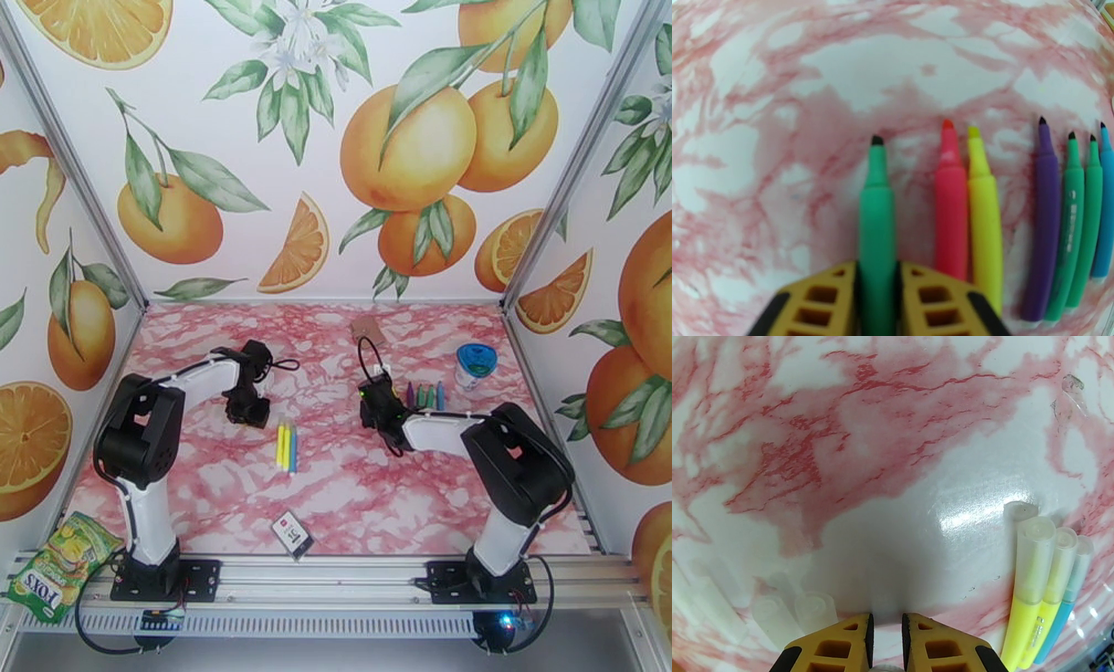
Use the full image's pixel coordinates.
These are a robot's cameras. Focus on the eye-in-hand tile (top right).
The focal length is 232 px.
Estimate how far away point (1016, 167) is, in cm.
11.1
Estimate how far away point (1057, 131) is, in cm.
11.5
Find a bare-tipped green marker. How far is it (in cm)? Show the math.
Position in the image: (877, 221)
Edge pixels: (858, 236), (895, 236)
Apparent size = 895 - 858 = 37 px
Actual size: about 1.4 cm
Distance from the camera = focal length * actual size / apparent size = 232 * 1.4 / 37 = 8.8 cm
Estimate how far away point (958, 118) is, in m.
0.12
